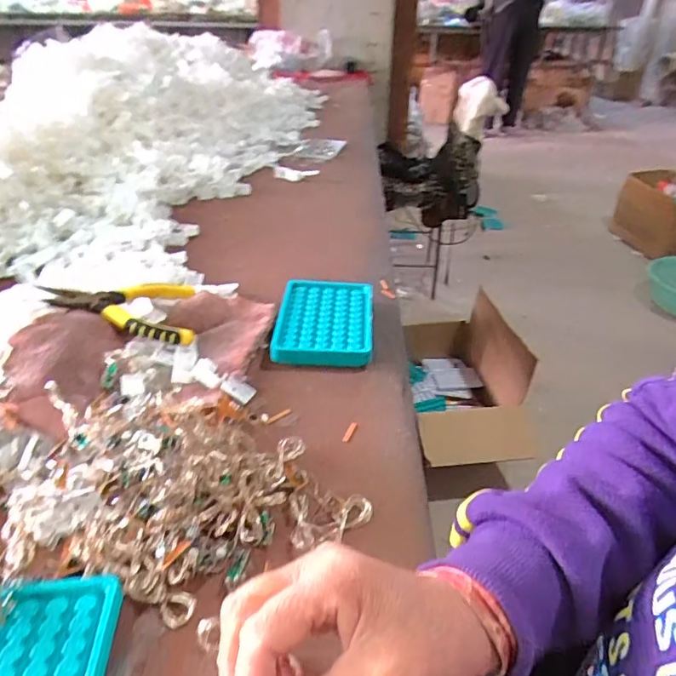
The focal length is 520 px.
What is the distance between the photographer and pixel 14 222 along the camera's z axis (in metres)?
0.719

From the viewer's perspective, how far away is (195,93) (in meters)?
1.131

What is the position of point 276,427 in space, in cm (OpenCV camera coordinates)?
(-5.2, 7.5, 43.6)

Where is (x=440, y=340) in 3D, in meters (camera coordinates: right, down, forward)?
(0.318, 0.007, 1.608)

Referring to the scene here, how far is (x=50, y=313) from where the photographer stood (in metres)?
0.480

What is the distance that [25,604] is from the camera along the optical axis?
0.297 metres

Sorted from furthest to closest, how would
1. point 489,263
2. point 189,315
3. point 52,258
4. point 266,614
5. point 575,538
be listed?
point 489,263 > point 52,258 > point 189,315 > point 575,538 > point 266,614

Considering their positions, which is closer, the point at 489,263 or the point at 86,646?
the point at 86,646

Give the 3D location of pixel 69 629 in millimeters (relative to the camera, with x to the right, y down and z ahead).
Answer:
(-148, 161, 286)

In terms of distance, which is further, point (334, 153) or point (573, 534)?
point (334, 153)

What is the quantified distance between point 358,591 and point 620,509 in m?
0.156

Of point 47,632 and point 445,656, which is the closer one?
point 445,656

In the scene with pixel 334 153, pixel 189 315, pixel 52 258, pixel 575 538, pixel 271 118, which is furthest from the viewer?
pixel 271 118

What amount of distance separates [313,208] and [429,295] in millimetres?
1202

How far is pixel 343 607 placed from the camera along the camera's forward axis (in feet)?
0.680

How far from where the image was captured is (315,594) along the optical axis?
206 millimetres

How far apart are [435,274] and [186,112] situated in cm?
130.0

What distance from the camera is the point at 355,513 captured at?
36.2 centimetres

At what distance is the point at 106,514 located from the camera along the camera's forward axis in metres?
0.345

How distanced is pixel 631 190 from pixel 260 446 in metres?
2.679

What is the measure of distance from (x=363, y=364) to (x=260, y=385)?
10.1cm

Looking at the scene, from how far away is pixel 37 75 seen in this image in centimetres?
107.6

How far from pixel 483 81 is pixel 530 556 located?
1.846 m
